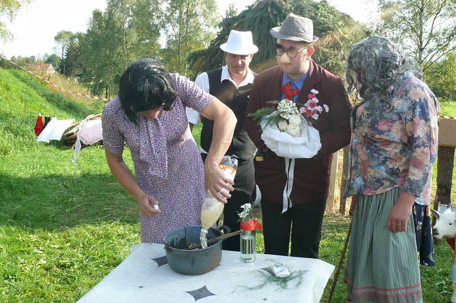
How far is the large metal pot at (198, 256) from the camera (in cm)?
179.2
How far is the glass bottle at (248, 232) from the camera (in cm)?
196.1
